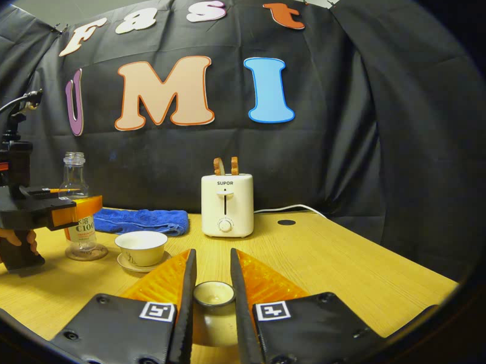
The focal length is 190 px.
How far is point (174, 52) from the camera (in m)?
0.659
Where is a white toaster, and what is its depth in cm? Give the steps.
Location: (227, 189)
Edges: (201, 205), (252, 205)
Size in pixels = 252 − 201 = 51 px
True size ≈ 12.4 cm
Distance = focal length × true size ÷ size in pixels = 190 × 12.4 ÷ 51 = 46.2 cm
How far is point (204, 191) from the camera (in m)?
0.468
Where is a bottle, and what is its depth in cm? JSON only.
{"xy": [84, 250], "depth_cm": 27.4}
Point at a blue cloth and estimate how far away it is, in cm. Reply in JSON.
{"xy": [114, 221], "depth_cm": 48.5}
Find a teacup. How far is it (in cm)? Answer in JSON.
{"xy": [143, 249], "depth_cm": 25.3}
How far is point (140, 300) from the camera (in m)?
0.061
